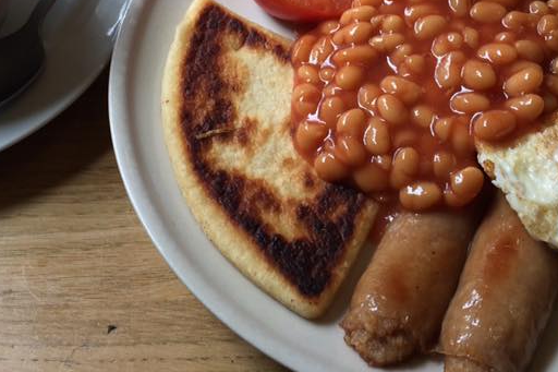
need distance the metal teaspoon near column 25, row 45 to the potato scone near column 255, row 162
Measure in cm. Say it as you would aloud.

ten centimetres

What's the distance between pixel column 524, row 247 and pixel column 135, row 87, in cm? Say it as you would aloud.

fifteen centimetres

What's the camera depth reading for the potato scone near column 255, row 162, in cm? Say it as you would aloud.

forty-four centimetres

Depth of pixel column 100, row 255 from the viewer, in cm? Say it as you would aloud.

forty-four centimetres

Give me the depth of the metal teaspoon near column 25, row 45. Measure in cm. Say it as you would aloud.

forty-six centimetres

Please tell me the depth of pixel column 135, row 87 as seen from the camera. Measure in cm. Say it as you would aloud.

forty-six centimetres

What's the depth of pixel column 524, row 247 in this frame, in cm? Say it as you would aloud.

forty-two centimetres

